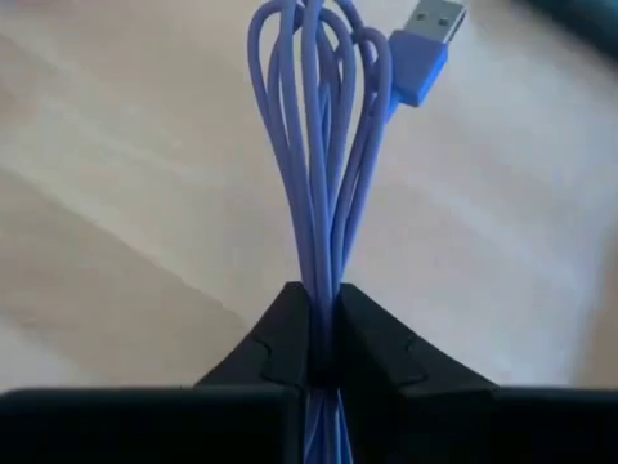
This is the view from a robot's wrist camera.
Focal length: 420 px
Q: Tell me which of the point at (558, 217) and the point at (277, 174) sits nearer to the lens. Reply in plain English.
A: the point at (277, 174)
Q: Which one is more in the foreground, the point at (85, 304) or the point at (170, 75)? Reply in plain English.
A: The point at (85, 304) is nearer.
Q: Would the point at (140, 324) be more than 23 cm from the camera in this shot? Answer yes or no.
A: No.
